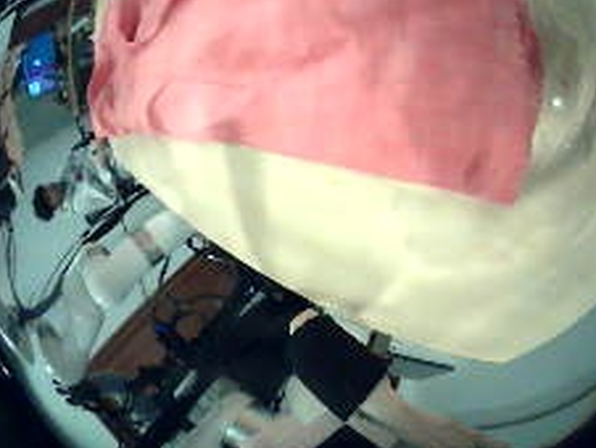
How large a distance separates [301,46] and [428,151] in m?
0.110

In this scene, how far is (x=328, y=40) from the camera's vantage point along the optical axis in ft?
0.296

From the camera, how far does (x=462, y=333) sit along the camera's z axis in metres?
0.212

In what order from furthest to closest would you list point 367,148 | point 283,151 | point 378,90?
point 283,151 > point 367,148 > point 378,90

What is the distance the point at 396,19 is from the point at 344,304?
32.5 cm

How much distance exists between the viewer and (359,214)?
17.1cm

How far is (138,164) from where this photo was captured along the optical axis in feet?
1.366

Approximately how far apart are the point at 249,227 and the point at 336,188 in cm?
16.0

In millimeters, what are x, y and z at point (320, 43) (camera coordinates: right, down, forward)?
(12, -115, 94)

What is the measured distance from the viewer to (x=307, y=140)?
143mm

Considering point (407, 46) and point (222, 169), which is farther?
point (222, 169)

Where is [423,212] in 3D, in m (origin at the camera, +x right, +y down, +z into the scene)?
(0.098, -0.006, 0.138)

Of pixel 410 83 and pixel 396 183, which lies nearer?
pixel 410 83

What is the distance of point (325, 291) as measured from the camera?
0.947 ft

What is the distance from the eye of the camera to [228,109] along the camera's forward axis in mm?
156

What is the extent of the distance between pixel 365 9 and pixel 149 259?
538 millimetres

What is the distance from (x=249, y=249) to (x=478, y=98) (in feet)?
1.088

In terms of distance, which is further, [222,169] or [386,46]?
[222,169]

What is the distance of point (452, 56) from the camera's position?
60mm

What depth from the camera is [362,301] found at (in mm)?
262

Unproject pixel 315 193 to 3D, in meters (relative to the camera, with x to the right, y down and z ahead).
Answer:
(0.016, -0.028, 0.182)

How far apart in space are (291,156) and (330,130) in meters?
0.048

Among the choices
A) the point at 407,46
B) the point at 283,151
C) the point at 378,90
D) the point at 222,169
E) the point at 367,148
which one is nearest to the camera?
the point at 407,46
